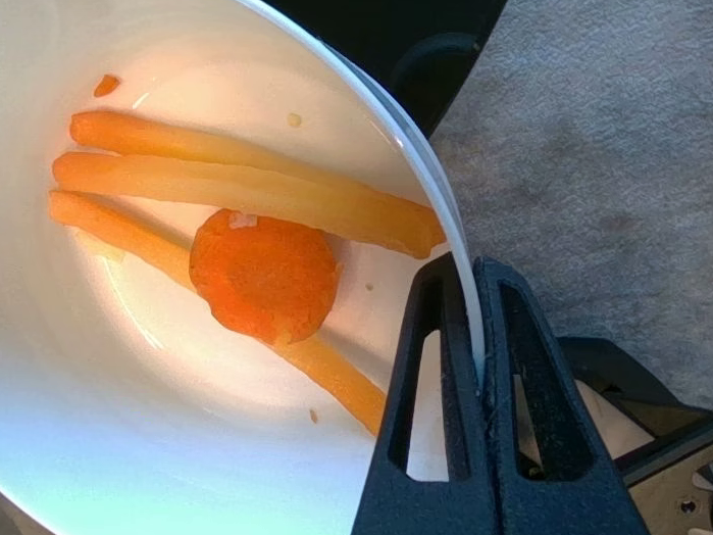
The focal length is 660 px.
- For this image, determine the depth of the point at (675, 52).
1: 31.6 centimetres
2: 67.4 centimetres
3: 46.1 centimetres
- 2
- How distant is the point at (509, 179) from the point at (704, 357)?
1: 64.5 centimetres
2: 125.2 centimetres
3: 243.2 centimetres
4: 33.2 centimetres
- 4
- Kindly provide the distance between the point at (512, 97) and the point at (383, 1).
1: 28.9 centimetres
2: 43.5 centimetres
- 2
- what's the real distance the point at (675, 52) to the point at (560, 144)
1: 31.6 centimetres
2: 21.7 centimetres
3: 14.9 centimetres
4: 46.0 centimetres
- 3
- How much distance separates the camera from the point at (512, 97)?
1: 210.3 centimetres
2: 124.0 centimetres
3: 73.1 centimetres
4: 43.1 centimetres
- 3
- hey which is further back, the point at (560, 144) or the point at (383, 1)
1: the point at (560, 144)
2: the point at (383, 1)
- 1
